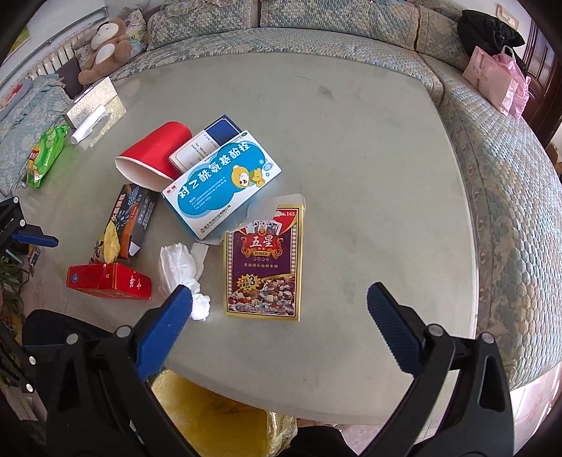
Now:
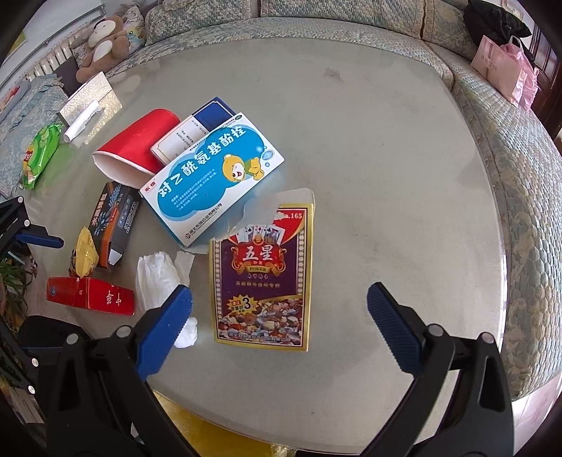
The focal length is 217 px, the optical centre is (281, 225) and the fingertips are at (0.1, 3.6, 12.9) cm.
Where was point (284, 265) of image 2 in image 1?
[281, 250]
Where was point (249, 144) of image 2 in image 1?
[253, 157]
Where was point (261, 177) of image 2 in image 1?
[262, 184]
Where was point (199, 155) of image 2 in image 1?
[212, 165]
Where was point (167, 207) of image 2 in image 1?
[186, 206]
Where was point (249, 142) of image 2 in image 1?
[253, 155]
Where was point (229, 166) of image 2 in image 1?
[236, 175]
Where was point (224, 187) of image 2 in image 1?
[233, 192]
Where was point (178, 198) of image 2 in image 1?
[195, 199]
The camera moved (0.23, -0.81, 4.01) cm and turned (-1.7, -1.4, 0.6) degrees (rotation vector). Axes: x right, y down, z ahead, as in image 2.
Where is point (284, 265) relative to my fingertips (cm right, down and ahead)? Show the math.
Same point in image 1: (281, 250)
Lens distortion: small
Corrected for the turn = (281, 250) rotated by (1.7, 1.4, -0.6) degrees = (287, 243)
Disparity in y = 243 - 265 = -22 px
Pixels from centre = 243 - 225 = 18 px
Depth = (focal length * move down - pixels from centre * move ahead) / disparity = (217 * (-0.81) - 18 * 4.01) / (-22) = (-175.77 - 72.18) / (-22) = -247.95 / (-22) = 11.3 cm
Right of the camera = (x - centre x) * depth / focal length = (284 - 281) * 11.3 / 217 = 0.2 cm
Down from the camera = (y - centre y) * depth / focal length = (265 - 225) * 11.3 / 217 = 2.1 cm
From the fingertips = (right, down, depth) - fingertips = (0.2, 2.1, 11.3) - (0.1, 3.6, 12.9) = (0.1, -1.5, -1.6) cm
Would closing now pinch that exact spot? no
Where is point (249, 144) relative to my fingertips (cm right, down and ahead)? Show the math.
Same point in image 1: (253, 157)
Lens distortion: small
Corrected for the turn = (253, 157) rotated by (1.7, 1.4, -0.6) degrees = (257, 150)
Disparity in x = 257 - 249 = 8 px, too small to triangulate
Depth by eye ~ 16.9 cm
Right of the camera ~ -2.7 cm
Down from the camera ~ -6.8 cm
From the fingertips = (right, down, depth) - fingertips = (-2.7, -6.8, 16.9) - (0.1, 3.6, 12.9) = (-2.8, -10.4, 4.0) cm
Would closing now pinch that exact spot? no
